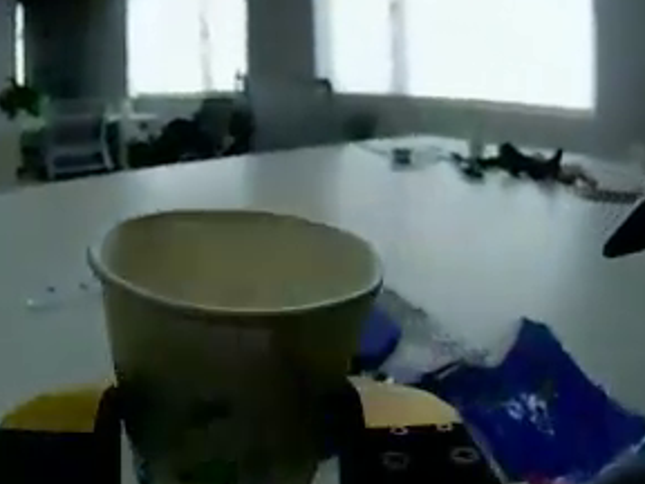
From the viewpoint of this photo, the paper cup at (236, 364) is 8.5 cm away.
Relative to the spot at pixel (558, 402), the spot at pixel (189, 122) is further back by 238.7 cm.
The paper cup at (236, 364) lies at a distance from the spot at pixel (410, 21) of about 270.1 cm.
The blue packet at (558, 417) is at a depth of 24.4 cm.
Measured from the camera, the spot at pixel (285, 75) is 304.4 cm away.
The depth at the spot at pixel (482, 126) is 235.4 cm.
Of the spot at pixel (395, 375) and the spot at pixel (343, 343), the shallower in depth is the spot at pixel (343, 343).
